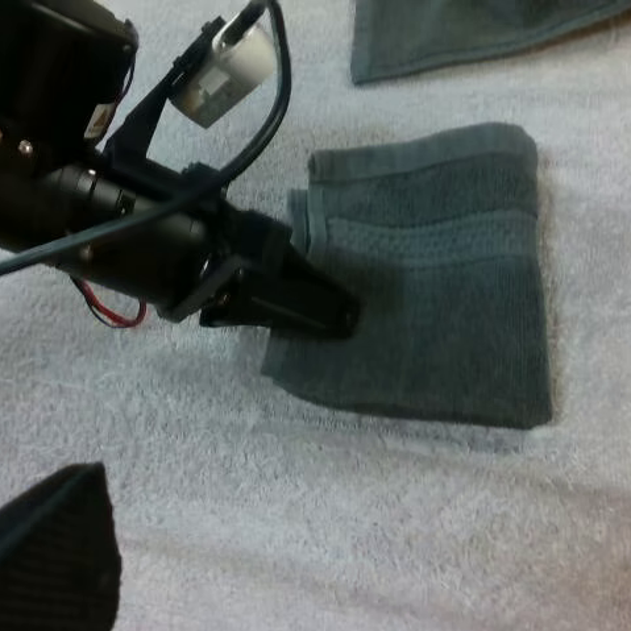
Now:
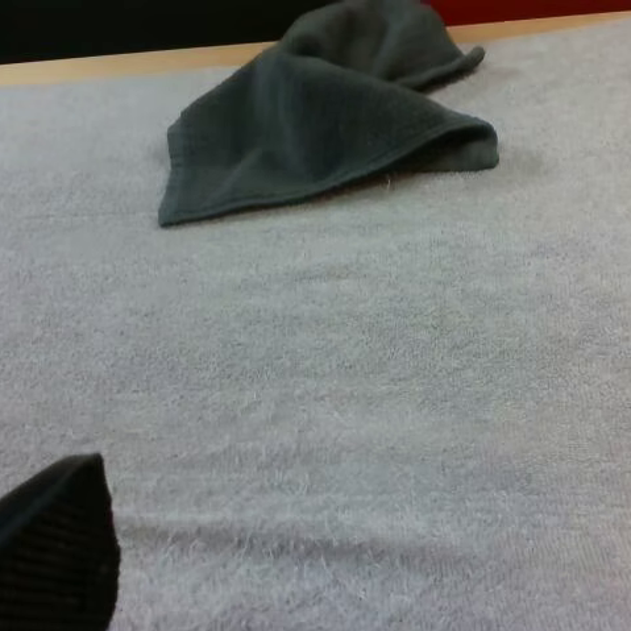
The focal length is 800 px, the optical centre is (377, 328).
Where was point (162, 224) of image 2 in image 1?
[356, 82]
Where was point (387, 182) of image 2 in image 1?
[611, 28]
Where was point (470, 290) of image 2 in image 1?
out of view
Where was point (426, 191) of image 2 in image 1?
out of view
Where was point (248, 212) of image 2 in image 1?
[448, 68]
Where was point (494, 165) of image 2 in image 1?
out of view
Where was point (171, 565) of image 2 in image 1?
[415, 486]
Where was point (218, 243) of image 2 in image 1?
[418, 110]
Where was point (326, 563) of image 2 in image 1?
[561, 502]
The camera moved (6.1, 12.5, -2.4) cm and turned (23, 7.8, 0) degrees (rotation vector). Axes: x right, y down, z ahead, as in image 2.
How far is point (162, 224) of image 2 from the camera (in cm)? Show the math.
Same point in image 1: (356, 82)
Lens distortion: small
Without the rotation = (356, 82) rotated by (-23, -7.8, 0) degrees = (247, 410)
Shift in y = 410 - 224 = 186 px
Pixels from centre = 410 - 328 = 82 px
Depth = (focal length × move down - pixels from centre × move ahead) / shift = (800 × 12.5 - 82 × (-2.4)) / 186 = (10000 - (-196.8)) / 186 = 10196.8 / 186 = 54.8 cm
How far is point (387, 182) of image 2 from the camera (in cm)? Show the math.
Same point in image 1: (611, 28)
Lens distortion: small
Without the rotation = (611, 28) rotated by (-23, -7.8, 0) degrees = (485, 366)
Shift in y = 366 - 182 = 184 px
Pixels from centre = 366 - 328 = 38 px
Depth = (focal length × move down - pixels from centre × move ahead) / shift = (800 × 12.5 - 38 × (-2.4)) / 184 = (10000 - (-91.2)) / 184 = 10091.2 / 184 = 54.8 cm
